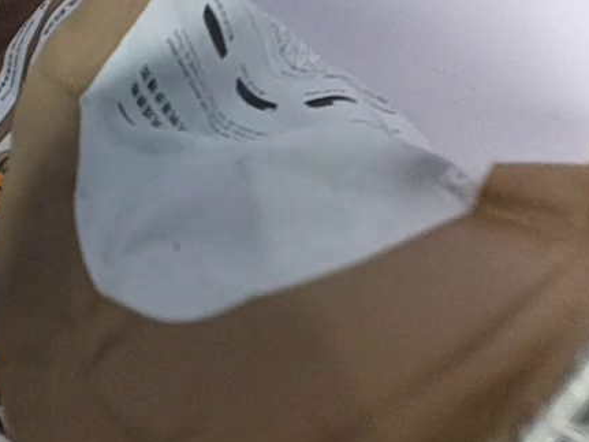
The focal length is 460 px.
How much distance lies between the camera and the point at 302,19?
21.55 inches

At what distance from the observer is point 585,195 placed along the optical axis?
2.34 inches

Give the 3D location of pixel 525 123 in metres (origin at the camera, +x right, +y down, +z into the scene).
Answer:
(0.285, -0.120, 0.512)

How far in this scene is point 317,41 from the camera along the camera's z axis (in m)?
0.555

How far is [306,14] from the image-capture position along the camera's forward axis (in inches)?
21.33

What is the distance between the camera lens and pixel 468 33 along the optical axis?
486mm

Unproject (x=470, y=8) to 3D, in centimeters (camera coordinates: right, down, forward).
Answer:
(20.5, -24.6, 47.0)

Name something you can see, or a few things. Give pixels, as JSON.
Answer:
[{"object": "bag", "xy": [242, 303]}]

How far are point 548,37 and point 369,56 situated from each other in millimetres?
222

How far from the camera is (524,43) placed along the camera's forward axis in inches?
18.33

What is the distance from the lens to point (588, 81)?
454 millimetres

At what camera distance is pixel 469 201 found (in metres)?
0.062
